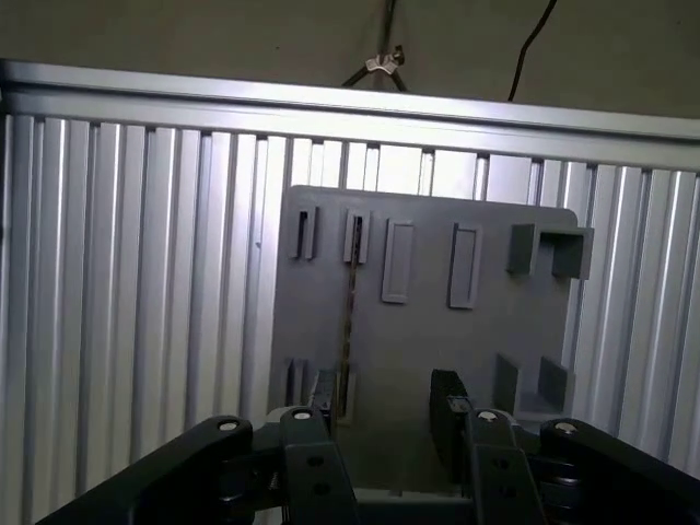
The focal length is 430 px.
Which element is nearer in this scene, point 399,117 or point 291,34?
point 399,117

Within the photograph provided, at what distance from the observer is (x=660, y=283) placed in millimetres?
314

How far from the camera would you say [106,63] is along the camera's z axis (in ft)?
3.39

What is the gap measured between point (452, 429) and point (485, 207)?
21.2 cm

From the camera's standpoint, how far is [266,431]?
0.372 feet

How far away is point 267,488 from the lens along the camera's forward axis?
0.10m

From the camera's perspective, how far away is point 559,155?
308 millimetres

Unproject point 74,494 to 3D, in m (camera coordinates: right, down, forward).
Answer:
(-0.207, 0.171, 0.321)

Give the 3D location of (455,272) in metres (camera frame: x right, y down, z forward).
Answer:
(0.072, 0.004, 0.299)

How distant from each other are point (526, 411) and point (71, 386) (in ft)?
1.06

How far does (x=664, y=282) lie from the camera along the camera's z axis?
0.31 metres

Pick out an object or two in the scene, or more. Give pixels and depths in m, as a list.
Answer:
- grey tray (481, 339): 0.308 m

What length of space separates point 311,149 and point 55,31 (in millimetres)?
1115

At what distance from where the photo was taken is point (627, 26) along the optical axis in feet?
3.42

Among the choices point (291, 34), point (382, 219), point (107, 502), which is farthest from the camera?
point (291, 34)

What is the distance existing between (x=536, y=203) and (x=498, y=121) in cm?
6.5

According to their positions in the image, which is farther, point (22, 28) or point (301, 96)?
point (22, 28)

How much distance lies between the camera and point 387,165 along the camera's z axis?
1.009 feet
